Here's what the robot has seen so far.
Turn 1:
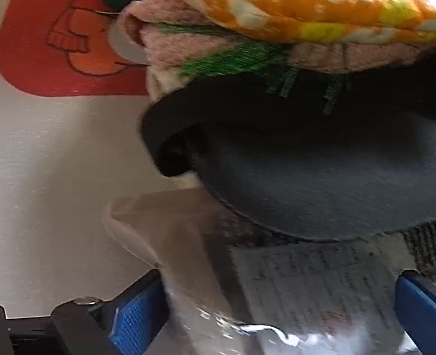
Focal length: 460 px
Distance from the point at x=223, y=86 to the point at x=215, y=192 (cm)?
The Euclidean distance from the point at x=215, y=192 to the point at x=223, y=86 measures 4.4 centimeters.
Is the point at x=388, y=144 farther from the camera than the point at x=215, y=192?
yes
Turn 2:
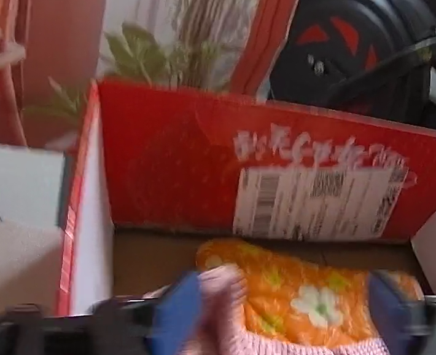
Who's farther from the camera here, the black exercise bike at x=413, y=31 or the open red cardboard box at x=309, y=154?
For the black exercise bike at x=413, y=31 versus the open red cardboard box at x=309, y=154, the deeper object is the black exercise bike.
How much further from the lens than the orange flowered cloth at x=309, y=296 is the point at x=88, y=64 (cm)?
The point at x=88, y=64 is more remote from the camera than the orange flowered cloth at x=309, y=296 by 35.1 centimeters.
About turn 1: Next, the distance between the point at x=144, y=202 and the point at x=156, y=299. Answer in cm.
The direct distance between the point at x=144, y=202 and the point at x=156, y=299 works out to 5.4 centimeters.
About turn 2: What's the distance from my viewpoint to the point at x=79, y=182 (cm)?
The distance from the camera to the point at x=79, y=182 is 19.9 centimeters.
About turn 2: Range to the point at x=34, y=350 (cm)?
The range from the camera to the point at x=34, y=350 is 7.9 centimeters.
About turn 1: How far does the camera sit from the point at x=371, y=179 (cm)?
Along the camera's viewing axis, the point at x=371, y=179 is 14.6 centimeters out.
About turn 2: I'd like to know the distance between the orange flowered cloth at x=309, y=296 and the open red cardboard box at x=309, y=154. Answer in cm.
As the crow flies, the orange flowered cloth at x=309, y=296 to the open red cardboard box at x=309, y=154 is 9.6 centimeters.
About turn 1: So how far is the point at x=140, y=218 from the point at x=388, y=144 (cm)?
The direct distance between the point at x=140, y=218 and the point at x=388, y=144 works out to 9.7 centimeters.
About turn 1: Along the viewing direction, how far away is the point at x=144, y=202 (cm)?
As far as I can tell, the point at x=144, y=202 is 17.9 centimeters from the camera.
